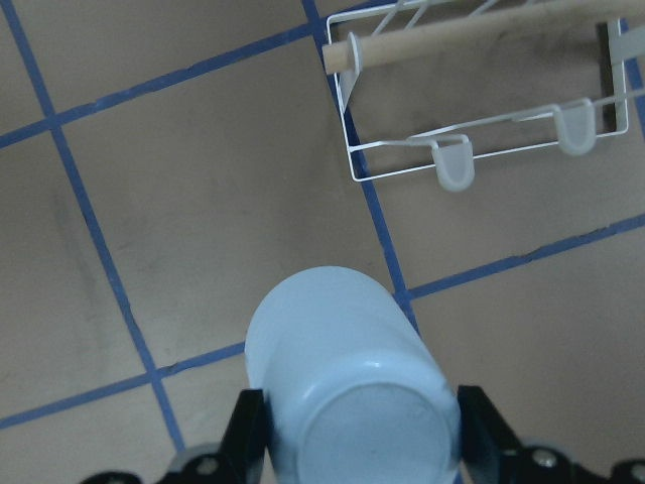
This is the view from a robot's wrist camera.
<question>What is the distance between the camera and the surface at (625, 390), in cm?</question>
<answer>~42.6 centimeters</answer>
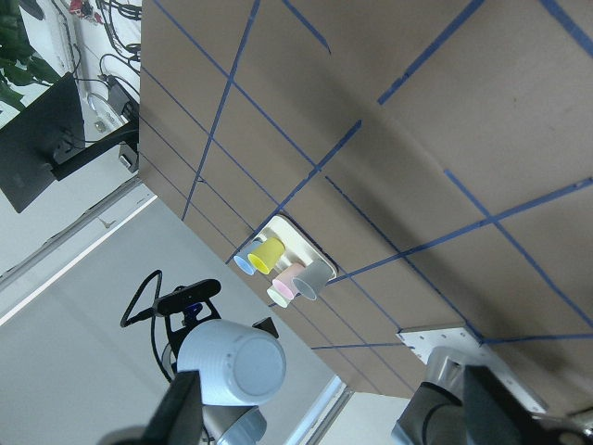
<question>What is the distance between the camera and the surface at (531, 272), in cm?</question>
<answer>~64.9 centimeters</answer>
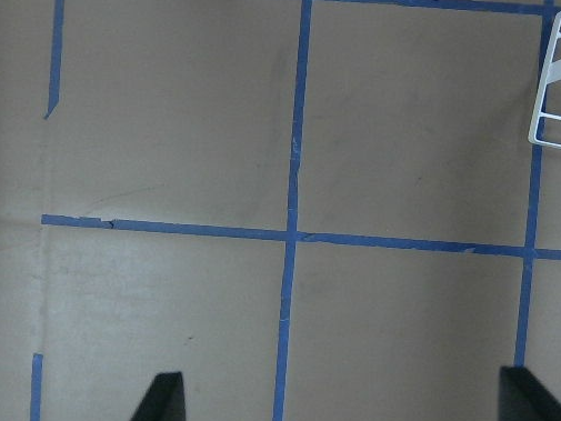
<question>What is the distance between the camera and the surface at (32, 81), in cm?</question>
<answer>~51.9 centimeters</answer>
